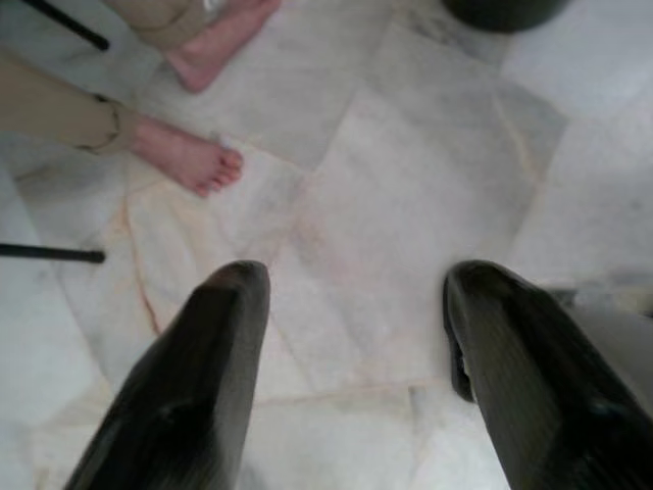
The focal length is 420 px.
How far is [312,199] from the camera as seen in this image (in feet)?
2.238

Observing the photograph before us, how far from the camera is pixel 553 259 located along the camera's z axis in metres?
0.605

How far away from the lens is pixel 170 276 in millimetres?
718

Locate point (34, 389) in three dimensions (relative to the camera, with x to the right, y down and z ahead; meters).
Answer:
(-0.550, 0.271, 0.761)

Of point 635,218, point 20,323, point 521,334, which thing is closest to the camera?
point 521,334

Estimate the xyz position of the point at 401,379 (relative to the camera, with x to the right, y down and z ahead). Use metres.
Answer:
(0.105, 0.204, 0.619)

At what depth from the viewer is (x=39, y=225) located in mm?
821

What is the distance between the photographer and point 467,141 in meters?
0.650

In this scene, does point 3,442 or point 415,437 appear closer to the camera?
point 415,437

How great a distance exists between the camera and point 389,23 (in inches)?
27.54

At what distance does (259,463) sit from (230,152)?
0.508 meters

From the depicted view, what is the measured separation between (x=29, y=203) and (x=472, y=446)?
3.056 feet

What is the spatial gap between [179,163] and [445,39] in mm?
492

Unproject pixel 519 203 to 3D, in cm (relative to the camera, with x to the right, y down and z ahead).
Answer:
(28.5, -5.9, 62.4)

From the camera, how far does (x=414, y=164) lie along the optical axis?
660mm

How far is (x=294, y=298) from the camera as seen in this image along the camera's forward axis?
66.4cm

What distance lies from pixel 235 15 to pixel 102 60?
33.0 centimetres

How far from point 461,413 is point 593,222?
0.340 metres

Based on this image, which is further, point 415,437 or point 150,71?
point 150,71

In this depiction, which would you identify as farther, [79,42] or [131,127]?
[79,42]

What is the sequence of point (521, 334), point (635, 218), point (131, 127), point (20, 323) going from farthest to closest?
1. point (20, 323)
2. point (131, 127)
3. point (635, 218)
4. point (521, 334)

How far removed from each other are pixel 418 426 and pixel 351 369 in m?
0.127

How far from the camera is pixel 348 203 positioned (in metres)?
0.671
